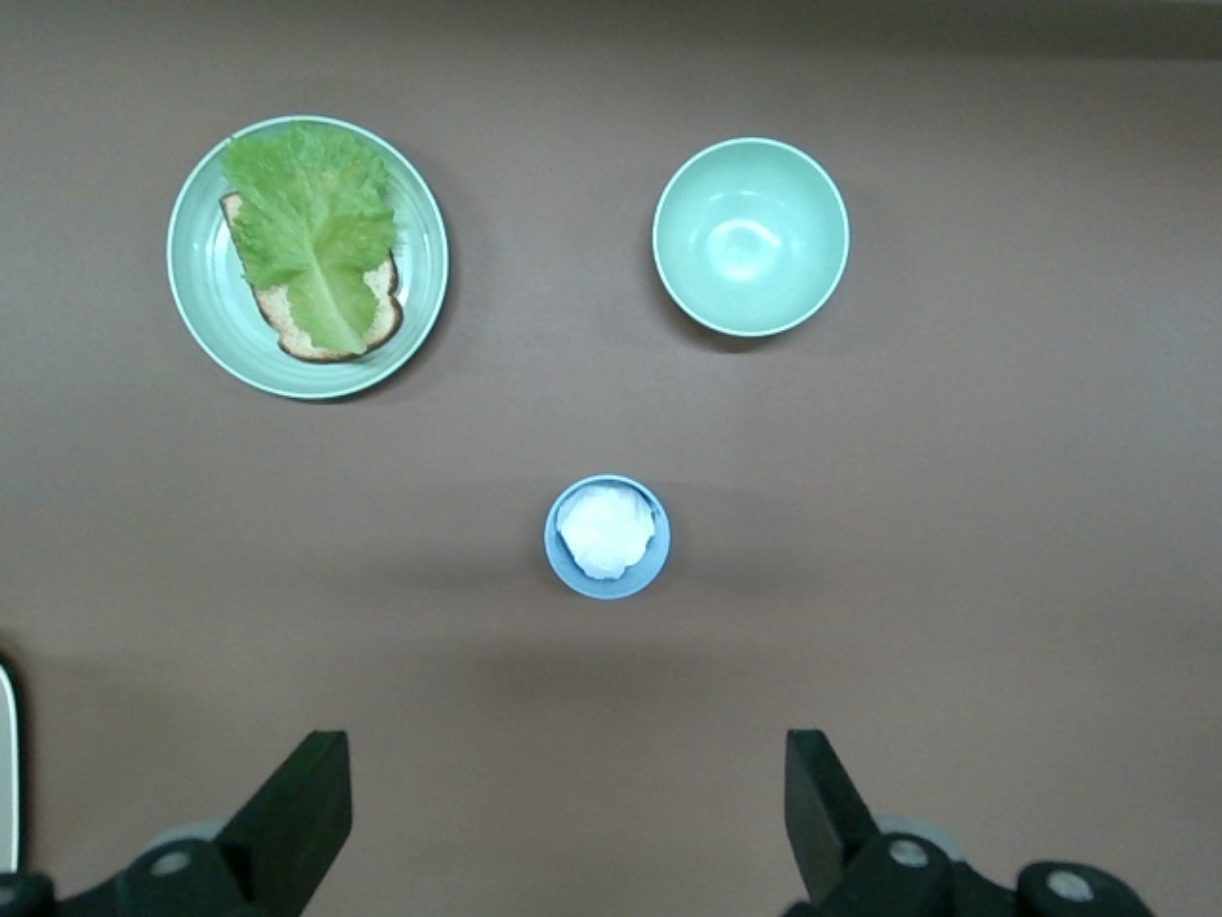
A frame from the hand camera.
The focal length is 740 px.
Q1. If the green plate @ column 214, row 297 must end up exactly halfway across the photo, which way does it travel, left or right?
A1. Right.

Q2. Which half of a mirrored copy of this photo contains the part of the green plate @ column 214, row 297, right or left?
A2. Right.

